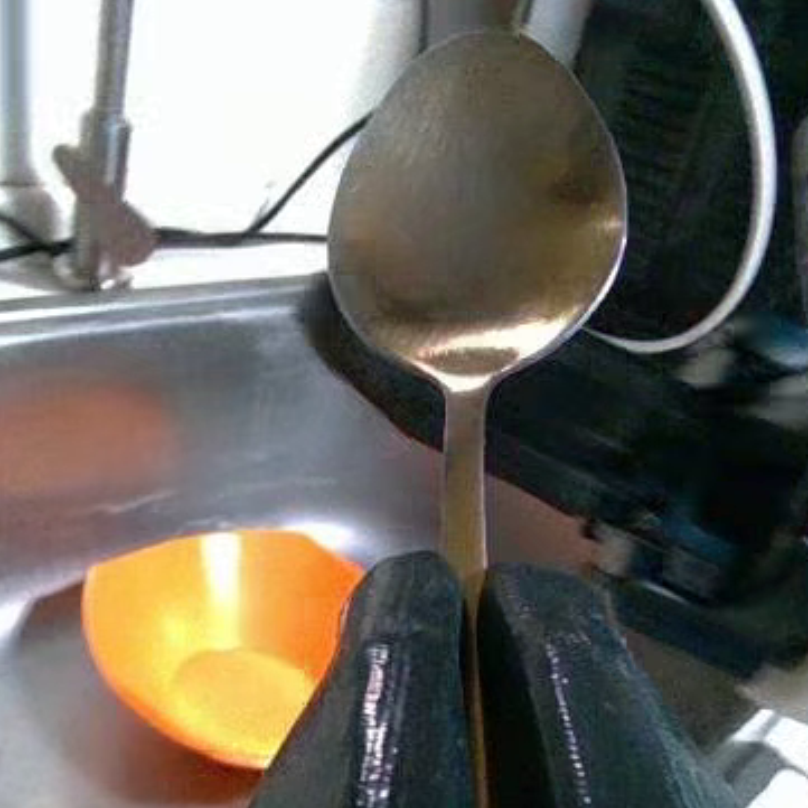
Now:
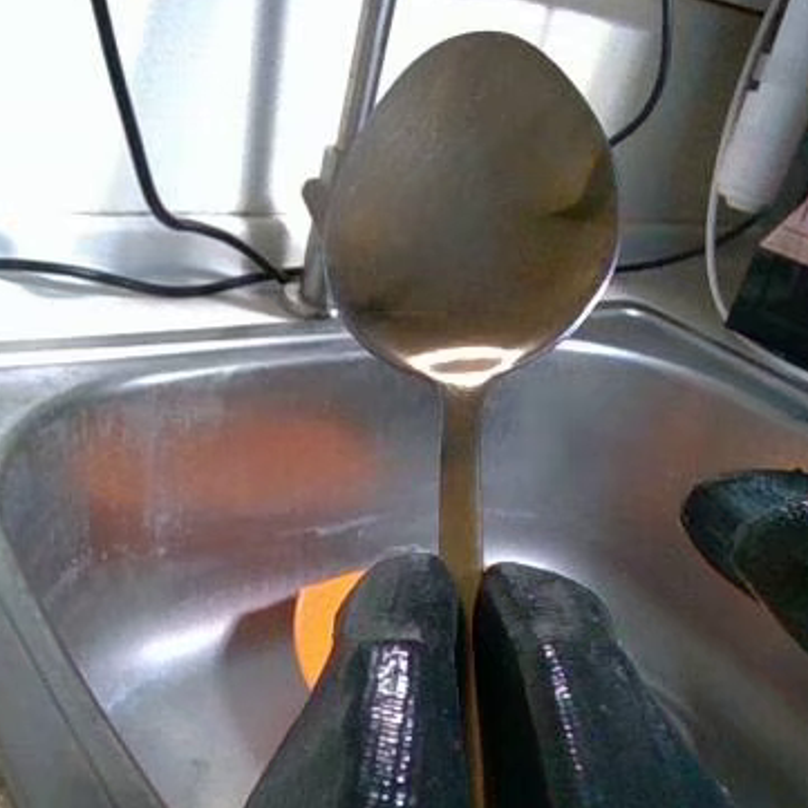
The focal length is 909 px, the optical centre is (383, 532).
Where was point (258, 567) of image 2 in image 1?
[47, 549]
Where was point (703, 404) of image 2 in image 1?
hidden
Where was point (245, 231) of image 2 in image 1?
[6, 202]
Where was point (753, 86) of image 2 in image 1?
hidden
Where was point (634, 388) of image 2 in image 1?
hidden
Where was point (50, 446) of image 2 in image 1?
out of view
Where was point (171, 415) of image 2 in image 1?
out of view
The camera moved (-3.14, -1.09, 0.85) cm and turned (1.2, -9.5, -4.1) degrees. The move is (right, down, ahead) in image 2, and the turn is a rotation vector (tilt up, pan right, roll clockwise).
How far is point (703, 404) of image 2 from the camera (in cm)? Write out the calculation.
In image 1: hidden, so can't triangulate
Depth: about 59.3 cm
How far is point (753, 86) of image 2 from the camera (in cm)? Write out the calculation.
In image 1: hidden, so can't triangulate
Depth: about 63.9 cm
